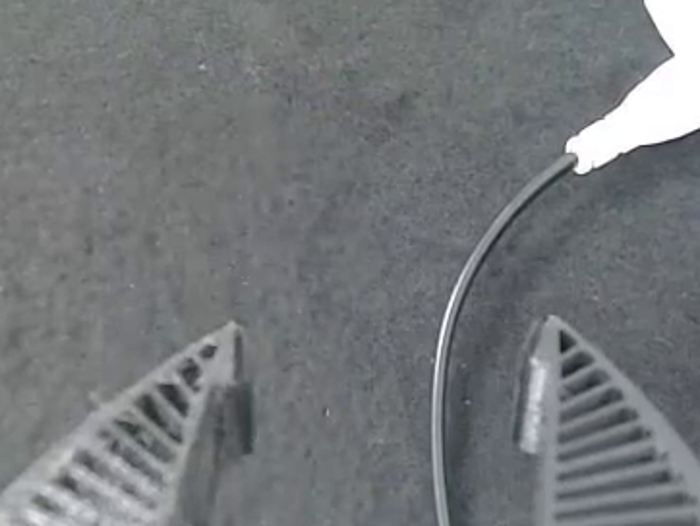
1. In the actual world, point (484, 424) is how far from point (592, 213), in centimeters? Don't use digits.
Six centimetres
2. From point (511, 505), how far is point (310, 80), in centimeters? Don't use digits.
Twelve centimetres
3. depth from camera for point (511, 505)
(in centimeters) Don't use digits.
Eighteen centimetres
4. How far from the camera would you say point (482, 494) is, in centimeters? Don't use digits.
Eighteen centimetres
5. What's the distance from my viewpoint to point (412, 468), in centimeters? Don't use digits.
Nineteen centimetres
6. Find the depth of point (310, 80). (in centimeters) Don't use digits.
Twenty-three centimetres
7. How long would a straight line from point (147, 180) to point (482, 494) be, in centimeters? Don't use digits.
Twelve centimetres
